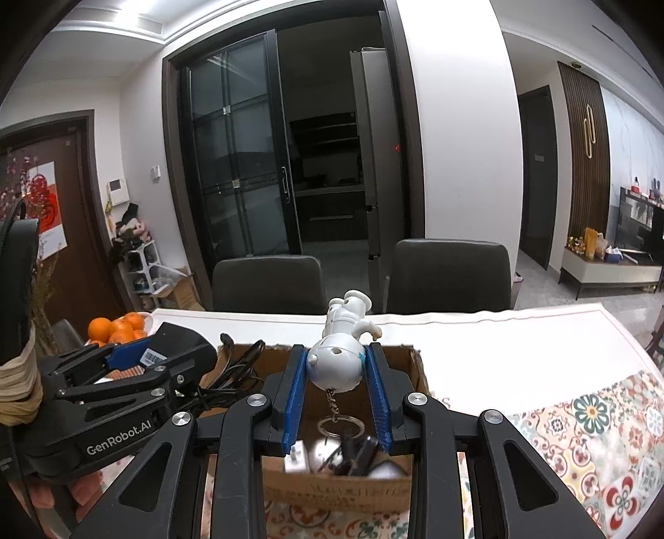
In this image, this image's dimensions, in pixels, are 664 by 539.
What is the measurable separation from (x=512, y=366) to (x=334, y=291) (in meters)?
1.892

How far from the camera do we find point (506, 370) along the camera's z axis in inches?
14.47

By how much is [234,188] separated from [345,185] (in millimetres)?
1918

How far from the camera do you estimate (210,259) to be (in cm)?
169.8

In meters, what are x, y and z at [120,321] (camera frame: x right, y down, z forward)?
(-0.509, 0.084, 0.443)

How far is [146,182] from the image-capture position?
4.505 feet

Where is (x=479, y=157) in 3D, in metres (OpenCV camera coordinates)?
(0.739, -0.659, 1.040)

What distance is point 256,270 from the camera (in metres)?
0.703

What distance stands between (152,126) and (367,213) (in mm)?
1660

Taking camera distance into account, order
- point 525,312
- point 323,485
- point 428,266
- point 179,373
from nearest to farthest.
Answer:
point 179,373
point 323,485
point 525,312
point 428,266

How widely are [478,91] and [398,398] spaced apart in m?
1.481

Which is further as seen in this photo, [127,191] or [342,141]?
[342,141]

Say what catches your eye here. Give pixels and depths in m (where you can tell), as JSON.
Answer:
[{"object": "patterned tablecloth", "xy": [602, 431]}, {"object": "white figurine keychain", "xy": [340, 353], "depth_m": 0.109}]

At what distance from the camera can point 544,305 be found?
1636 mm

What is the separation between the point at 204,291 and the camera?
5.724 feet

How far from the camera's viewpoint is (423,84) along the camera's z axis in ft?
3.013

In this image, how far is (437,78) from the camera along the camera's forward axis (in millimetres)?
887

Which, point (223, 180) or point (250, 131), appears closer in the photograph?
point (250, 131)
